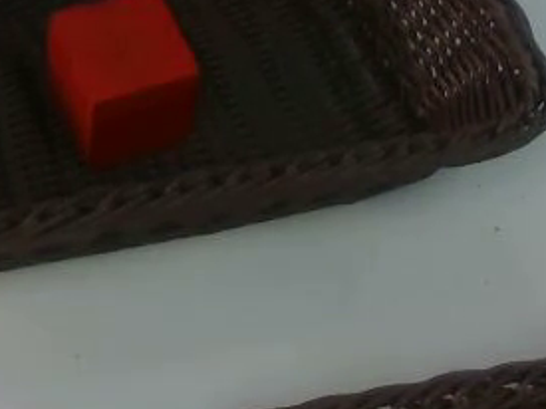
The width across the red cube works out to 6.1 cm.
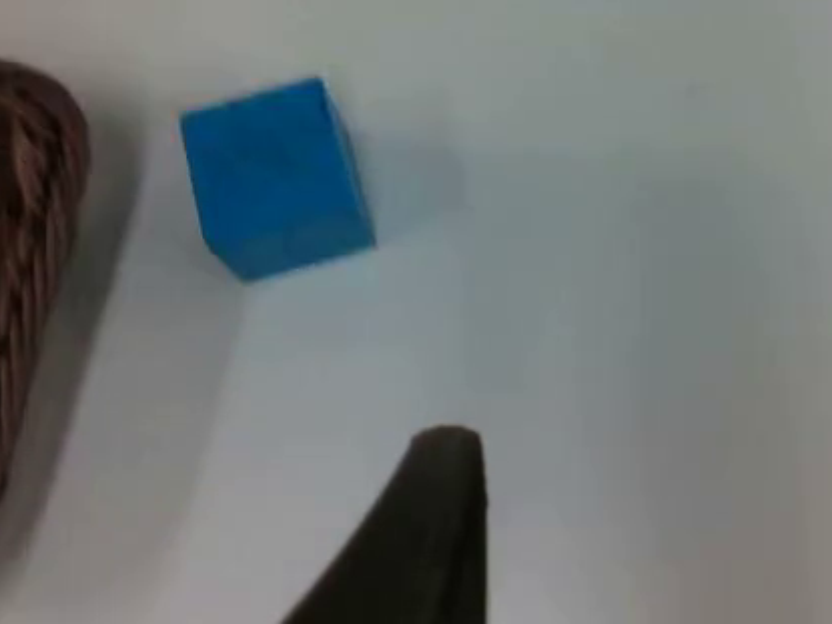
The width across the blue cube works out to 5.1 cm.
